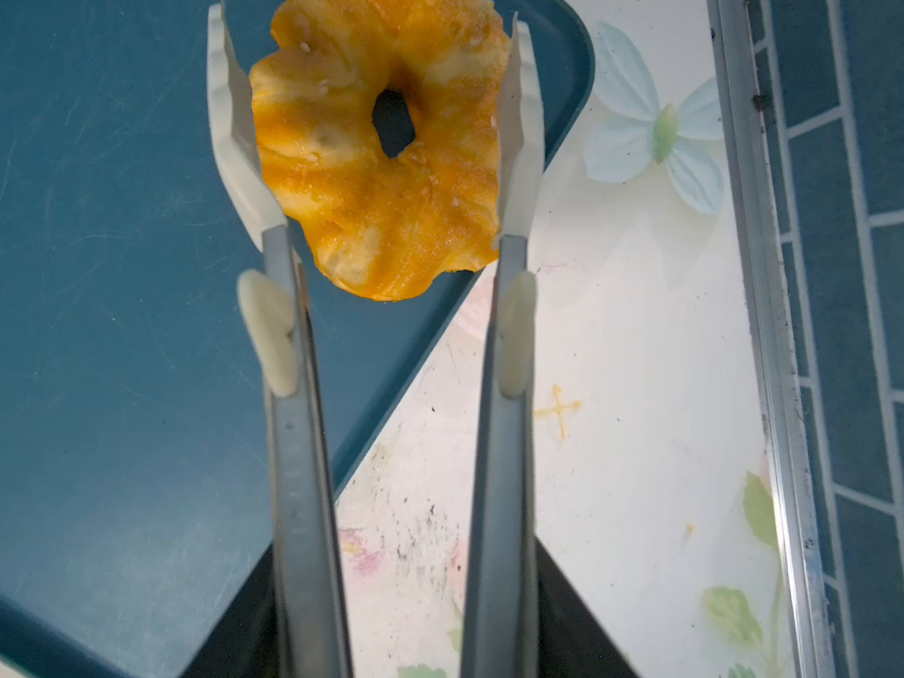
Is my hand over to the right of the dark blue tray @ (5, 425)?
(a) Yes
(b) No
a

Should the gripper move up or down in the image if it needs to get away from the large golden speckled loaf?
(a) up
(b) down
b

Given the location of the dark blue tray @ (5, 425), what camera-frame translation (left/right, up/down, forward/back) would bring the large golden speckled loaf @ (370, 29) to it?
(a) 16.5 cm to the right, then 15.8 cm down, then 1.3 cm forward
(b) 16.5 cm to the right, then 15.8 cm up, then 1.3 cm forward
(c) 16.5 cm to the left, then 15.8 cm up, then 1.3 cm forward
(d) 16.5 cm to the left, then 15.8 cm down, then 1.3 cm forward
d

